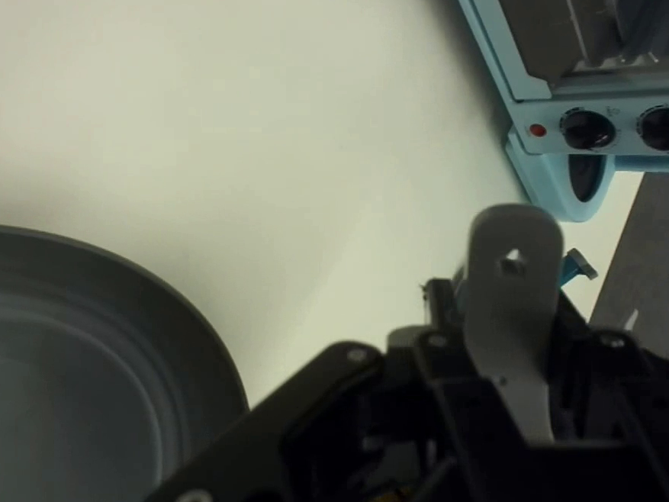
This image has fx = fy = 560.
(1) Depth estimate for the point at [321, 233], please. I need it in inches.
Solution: 13.6
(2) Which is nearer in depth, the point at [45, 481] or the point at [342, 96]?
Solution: point at [45, 481]
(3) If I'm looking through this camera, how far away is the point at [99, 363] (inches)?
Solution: 10.1
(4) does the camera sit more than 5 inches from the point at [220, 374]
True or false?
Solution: True.
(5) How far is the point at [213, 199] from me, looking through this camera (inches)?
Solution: 11.5
